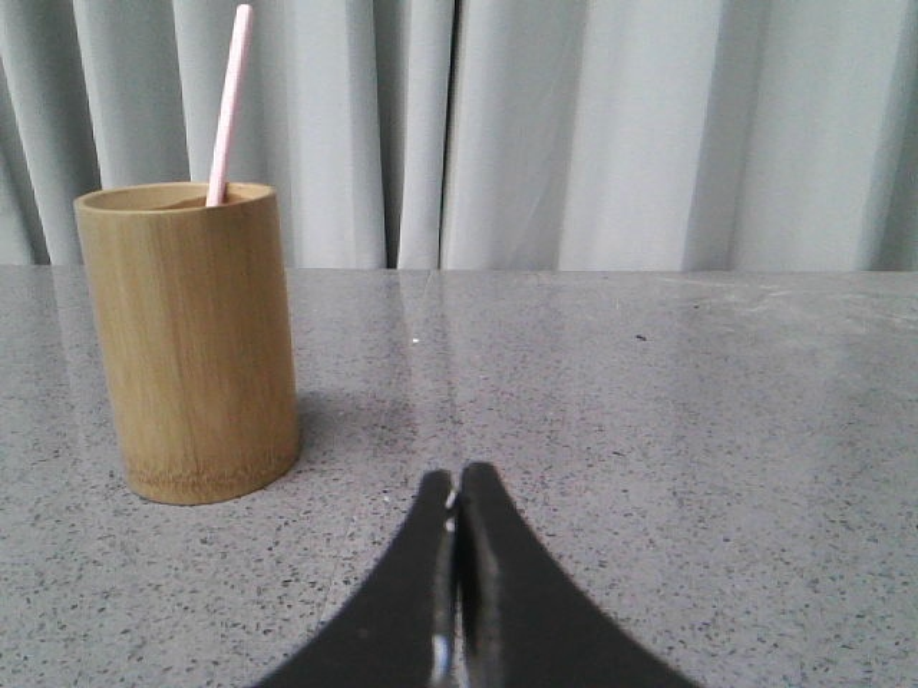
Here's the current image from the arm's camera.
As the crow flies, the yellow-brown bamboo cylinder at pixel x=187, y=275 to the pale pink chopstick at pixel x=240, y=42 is 4.2 inches.
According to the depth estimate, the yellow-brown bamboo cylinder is 10.8 inches from the camera.
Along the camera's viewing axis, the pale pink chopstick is 12.0 inches out.
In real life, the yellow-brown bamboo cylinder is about 5.9 inches long.
